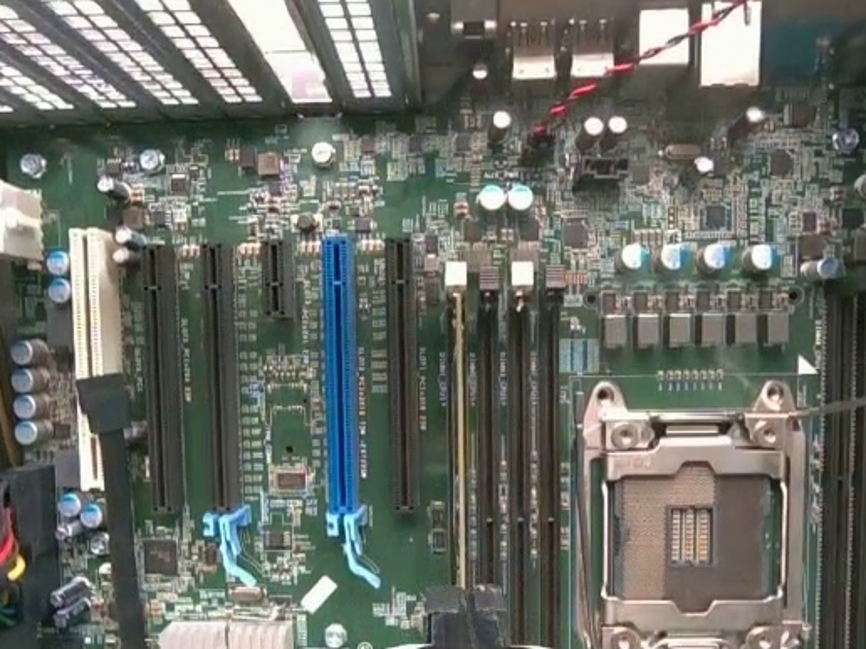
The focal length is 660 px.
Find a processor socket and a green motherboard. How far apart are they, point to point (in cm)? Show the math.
Processor socket: at (697, 492), depth ≈ 21.9 cm
Green motherboard: at (511, 282), depth ≈ 20.4 cm
Offset across the image ≈ 9.3 cm
Depth offset = 21.9 − 20.4 = 1.5 cm
Total distance = √(offset across the image² + depth offset²) = √(9.3² + 1.5²) = 9.4 cm
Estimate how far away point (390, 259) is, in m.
0.214
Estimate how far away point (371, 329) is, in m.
0.224
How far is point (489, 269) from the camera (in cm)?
20.3
